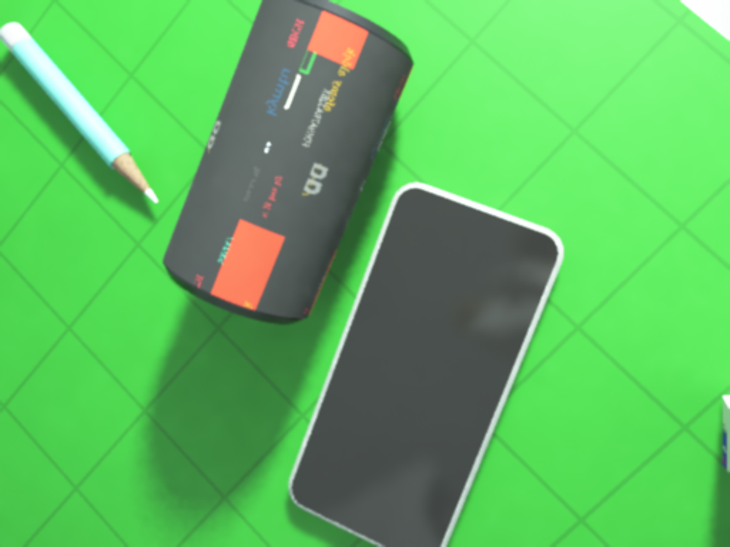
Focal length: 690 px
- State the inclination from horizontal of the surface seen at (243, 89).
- 32 deg.
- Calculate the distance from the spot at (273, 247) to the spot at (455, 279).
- 3.3 inches.
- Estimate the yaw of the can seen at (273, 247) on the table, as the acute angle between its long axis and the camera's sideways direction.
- 66 deg.
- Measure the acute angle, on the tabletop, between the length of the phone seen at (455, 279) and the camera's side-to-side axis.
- 69 deg.
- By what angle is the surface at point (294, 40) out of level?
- 4 deg.
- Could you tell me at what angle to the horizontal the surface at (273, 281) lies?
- 42 deg.
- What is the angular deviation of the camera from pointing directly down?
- 14 deg.
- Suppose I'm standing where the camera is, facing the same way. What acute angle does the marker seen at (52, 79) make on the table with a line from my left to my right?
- 47 deg.
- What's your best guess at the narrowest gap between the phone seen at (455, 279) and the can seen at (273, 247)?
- 0.7 inches.
